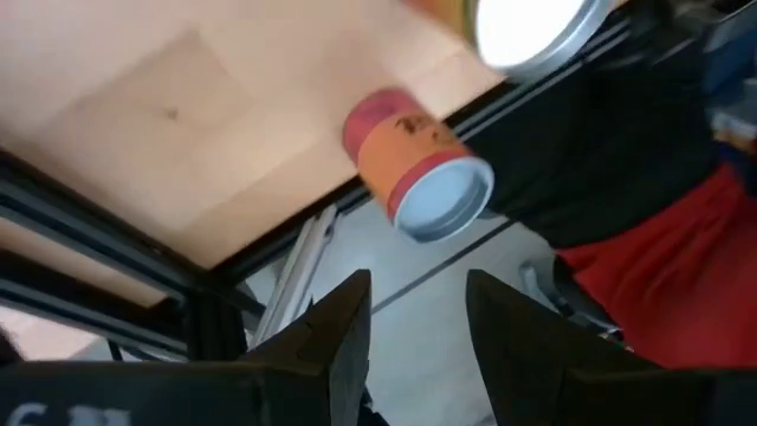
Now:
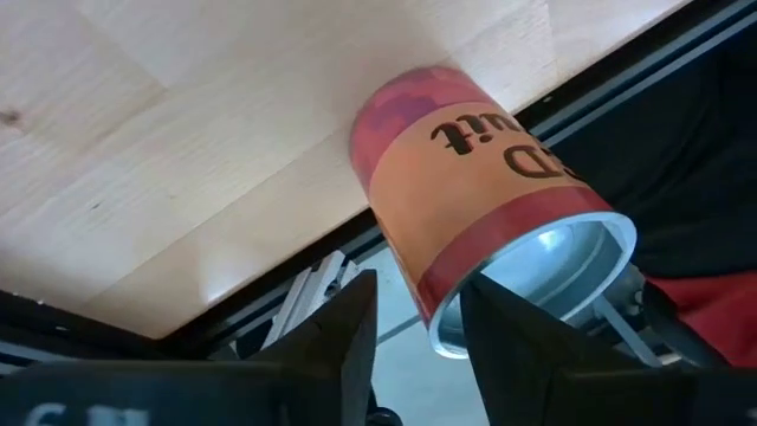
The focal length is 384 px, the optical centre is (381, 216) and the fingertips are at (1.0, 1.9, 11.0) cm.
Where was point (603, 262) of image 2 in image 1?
[480, 194]
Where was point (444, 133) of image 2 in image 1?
[402, 123]
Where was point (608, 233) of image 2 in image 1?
[481, 176]
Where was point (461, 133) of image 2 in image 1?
[411, 123]
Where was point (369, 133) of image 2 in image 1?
[359, 123]
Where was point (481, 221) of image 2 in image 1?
[418, 164]
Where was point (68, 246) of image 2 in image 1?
[169, 195]
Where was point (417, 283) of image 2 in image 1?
[387, 199]
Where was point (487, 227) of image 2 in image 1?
[420, 165]
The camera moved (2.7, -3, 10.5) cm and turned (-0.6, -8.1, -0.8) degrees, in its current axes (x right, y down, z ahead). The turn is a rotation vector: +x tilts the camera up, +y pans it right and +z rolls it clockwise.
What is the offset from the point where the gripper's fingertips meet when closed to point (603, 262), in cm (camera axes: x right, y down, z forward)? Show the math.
In image 1: (480, 194)
Lens distortion: small
With the camera's turn undone = (480, 194) rotated by (0.6, 8.1, 0.8) degrees = (541, 191)
Shift in y = 191 - 262 = -71 px
Pixels from centre = 191 - 216 = -25 px
Depth = (focal length * move down - pixels from centre * move ahead) / shift = (384 * (-3) - (-25) * 10.5) / (-71) = (-1152 - (-262.5)) / (-71) = -889.5 / (-71) = 12.5 cm
Right of the camera = (x - centre x) * depth / focal length = (603 - 381) * 12.5 / 384 = 7.2 cm
Down from the camera = (y - centre y) * depth / focal length = (262 - 216) * 12.5 / 384 = 1.5 cm
From the fingertips = (right, down, depth) - fingertips = (7.2, 1.5, 12.5) - (1.0, 1.9, 11.0) = (6.2, -0.4, 1.5) cm
Between the fingers? no
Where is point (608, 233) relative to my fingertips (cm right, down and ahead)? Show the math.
In image 1: (481, 176)
Lens distortion: small
With the camera's turn undone = (481, 176) rotated by (0.6, 8.1, 0.8) degrees = (542, 172)
Shift in x = 542 - 608 = -66 px
Pixels from centre = 542 - 381 = 161 px
Depth = (focal length * move right - pixels from centre * move ahead) / shift = (384 * 2.7 - 161 * 10.5) / (-66) = (1036.8 - 1690.5) / (-66) = -653.7 / (-66) = 9.9 cm
Right of the camera = (x - centre x) * depth / focal length = (608 - 381) * 9.9 / 384 = 5.9 cm
Down from the camera = (y - centre y) * depth / focal length = (233 - 216) * 9.9 / 384 = 0.4 cm
From the fingertips = (right, down, depth) - fingertips = (5.9, 0.4, 9.9) - (1.0, 1.9, 11.0) = (4.9, -1.5, -1.1) cm
Between the fingers? maybe
